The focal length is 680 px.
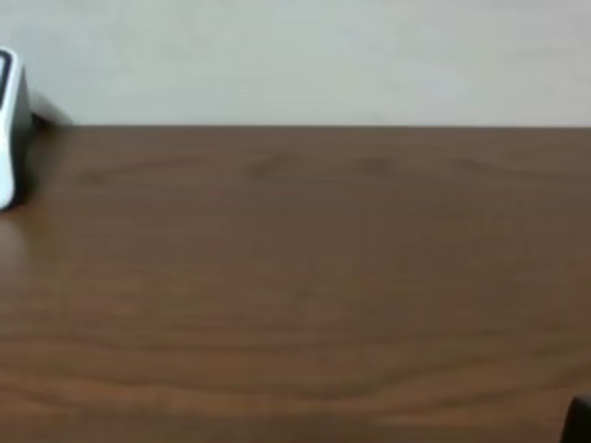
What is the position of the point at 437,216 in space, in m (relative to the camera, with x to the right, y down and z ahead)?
(0.096, -0.004, 0.489)

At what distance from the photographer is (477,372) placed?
355 millimetres

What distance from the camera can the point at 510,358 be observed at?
1.202 ft

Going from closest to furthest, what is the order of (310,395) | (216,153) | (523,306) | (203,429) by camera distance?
(203,429) < (310,395) < (523,306) < (216,153)

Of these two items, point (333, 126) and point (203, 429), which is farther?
point (333, 126)

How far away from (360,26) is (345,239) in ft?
0.686

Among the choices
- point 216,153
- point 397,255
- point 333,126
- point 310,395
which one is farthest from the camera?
point 333,126

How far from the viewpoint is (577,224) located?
490 millimetres

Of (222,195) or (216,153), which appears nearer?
(222,195)

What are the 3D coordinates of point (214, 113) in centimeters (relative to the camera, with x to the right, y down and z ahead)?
(-7.5, -9.6, 60.5)

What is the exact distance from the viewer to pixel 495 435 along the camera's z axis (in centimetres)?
32.1

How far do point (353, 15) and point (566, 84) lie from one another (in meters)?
0.193

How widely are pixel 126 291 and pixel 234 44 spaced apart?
266mm

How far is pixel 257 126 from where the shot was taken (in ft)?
2.007

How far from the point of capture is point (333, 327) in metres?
0.379

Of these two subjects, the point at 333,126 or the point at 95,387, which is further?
the point at 333,126

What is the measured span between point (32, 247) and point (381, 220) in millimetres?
237

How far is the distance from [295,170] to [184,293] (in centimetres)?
17.8

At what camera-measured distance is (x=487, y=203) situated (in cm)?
50.7

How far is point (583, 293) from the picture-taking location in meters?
0.420

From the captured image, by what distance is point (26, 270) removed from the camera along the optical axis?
1.342 feet

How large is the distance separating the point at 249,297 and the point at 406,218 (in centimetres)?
14.3

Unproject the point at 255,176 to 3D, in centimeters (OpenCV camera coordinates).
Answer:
(-3.3, -3.5, 52.8)
